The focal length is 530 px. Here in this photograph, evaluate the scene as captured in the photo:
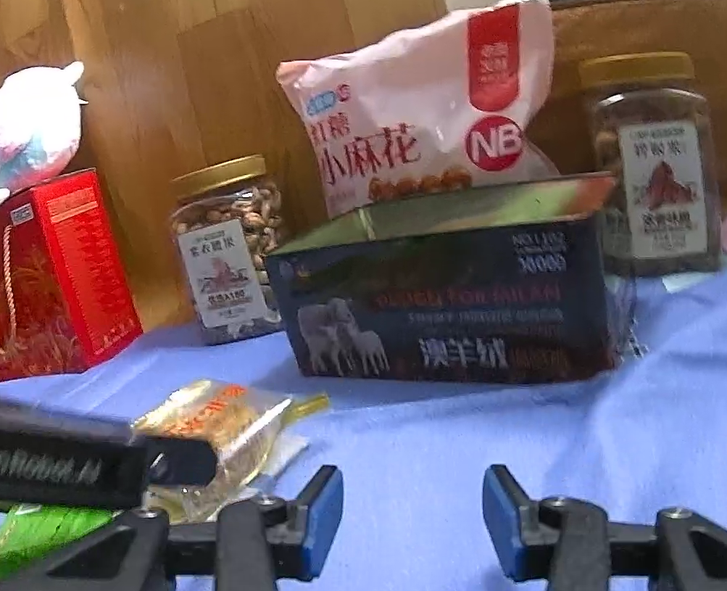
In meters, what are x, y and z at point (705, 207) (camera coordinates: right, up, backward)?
(0.245, 0.070, -0.332)

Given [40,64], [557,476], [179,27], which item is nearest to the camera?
[557,476]

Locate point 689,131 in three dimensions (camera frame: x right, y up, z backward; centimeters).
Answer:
(22.5, 12.1, -31.8)

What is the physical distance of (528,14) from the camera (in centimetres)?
37.1

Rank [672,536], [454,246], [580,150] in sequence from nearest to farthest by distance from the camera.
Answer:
[672,536]
[454,246]
[580,150]

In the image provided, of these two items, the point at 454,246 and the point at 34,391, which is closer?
the point at 454,246

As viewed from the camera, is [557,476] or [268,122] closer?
[557,476]

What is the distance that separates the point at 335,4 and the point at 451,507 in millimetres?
444

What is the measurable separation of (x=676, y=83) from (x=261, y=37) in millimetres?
370

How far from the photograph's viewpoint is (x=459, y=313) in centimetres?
27.1

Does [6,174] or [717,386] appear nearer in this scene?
[717,386]

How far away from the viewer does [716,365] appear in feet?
0.680

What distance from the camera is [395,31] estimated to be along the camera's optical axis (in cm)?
45.3

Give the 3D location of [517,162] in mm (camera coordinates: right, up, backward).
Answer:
(110, 99, -377)

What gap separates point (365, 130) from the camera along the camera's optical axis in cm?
42.0

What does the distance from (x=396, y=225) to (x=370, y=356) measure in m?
0.130

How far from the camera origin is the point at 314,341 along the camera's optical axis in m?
0.336

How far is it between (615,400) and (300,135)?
0.398 meters

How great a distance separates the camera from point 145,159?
553mm

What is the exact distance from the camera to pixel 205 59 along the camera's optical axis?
0.499 meters

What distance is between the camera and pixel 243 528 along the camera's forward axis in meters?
0.084

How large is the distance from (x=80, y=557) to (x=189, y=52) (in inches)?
21.16

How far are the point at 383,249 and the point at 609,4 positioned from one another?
322 millimetres
